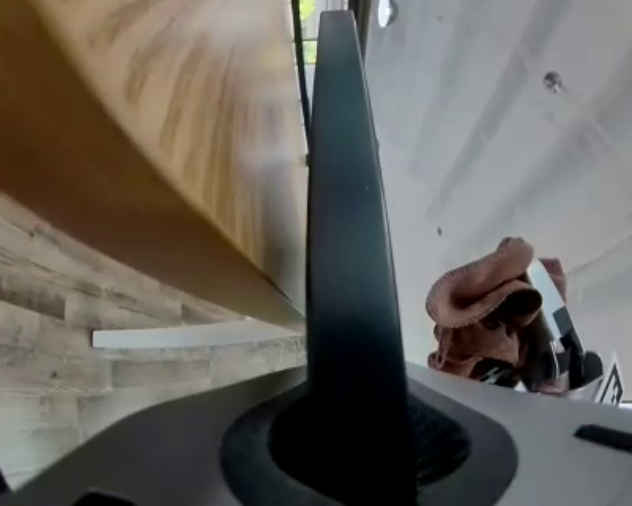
**How far from the surface at [509, 139] is the surface at [429, 120]?
(a) 4.4 meters
(b) 2.4 meters**
(b) 2.4 meters

**Which is further off, the surface at [434, 73] or the surface at [429, 120]?
(a) the surface at [429, 120]
(b) the surface at [434, 73]**
(a) the surface at [429, 120]

**Tell me the distance from the viewpoint to the surface at [437, 145].
(a) 4.5 meters
(b) 2.6 meters**
(a) 4.5 meters

**What is the distance between the camera and the surface at [546, 163]?
(a) 3.1 meters
(b) 2.1 meters**
(b) 2.1 meters

**Which is nearer to us in this shot, the surface at [385, 150] or the surface at [394, 119]?
(a) the surface at [385, 150]
(b) the surface at [394, 119]**
(b) the surface at [394, 119]

